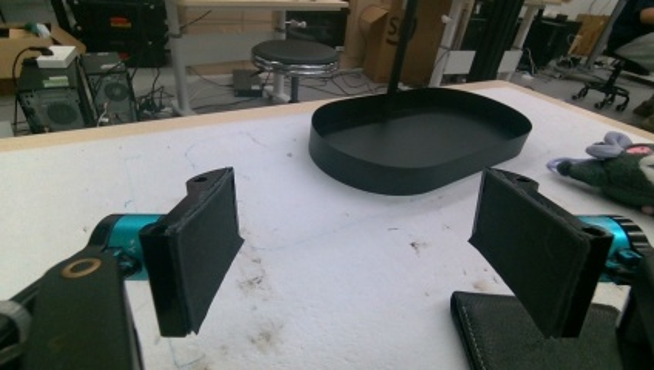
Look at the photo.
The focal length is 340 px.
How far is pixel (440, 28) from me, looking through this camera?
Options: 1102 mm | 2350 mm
2350 mm
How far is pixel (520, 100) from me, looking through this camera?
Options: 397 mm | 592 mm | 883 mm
592 mm
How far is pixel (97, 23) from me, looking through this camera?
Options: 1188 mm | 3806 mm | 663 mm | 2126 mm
2126 mm
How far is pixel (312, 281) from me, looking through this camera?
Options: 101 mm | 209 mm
209 mm
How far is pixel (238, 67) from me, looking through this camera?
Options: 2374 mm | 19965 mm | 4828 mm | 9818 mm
2374 mm
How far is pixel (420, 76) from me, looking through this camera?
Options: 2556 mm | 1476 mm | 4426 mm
2556 mm
